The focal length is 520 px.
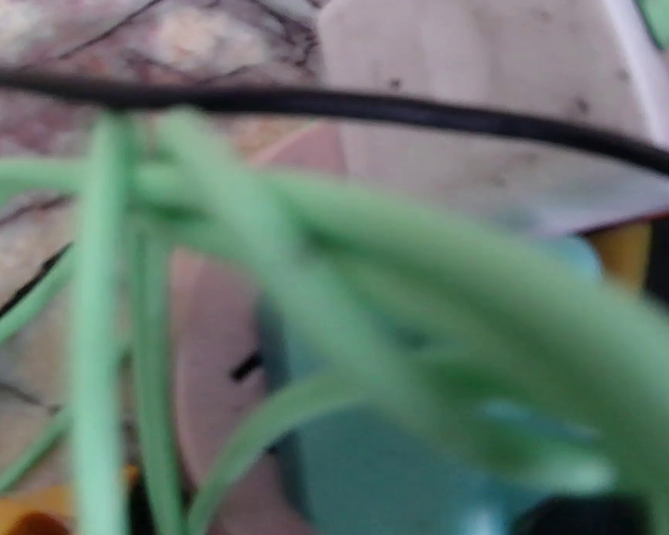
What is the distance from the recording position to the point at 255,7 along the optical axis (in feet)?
0.40

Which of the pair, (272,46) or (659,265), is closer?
(659,265)

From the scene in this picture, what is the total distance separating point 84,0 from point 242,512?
116mm

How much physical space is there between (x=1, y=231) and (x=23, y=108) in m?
0.03

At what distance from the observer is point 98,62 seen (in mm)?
99

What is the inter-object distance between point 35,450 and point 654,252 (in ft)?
0.36

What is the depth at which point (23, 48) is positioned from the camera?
0.09 meters

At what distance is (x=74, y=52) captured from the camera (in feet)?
0.32

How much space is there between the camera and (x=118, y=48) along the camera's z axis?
10.2 centimetres

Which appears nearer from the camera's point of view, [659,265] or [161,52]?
[659,265]

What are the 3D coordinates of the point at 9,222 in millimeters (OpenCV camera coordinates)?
(-64, -8, 87)

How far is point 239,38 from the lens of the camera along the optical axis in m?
0.12

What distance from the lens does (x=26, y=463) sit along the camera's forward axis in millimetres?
84

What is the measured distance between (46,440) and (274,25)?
0.371 ft

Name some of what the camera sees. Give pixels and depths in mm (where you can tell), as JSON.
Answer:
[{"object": "teal plug", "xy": [395, 474]}, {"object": "socket", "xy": [217, 351], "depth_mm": 88}]

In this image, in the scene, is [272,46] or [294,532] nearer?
[294,532]

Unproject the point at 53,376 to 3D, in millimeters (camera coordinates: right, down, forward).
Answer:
(-55, 22, 90)

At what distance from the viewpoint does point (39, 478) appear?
0.09 m
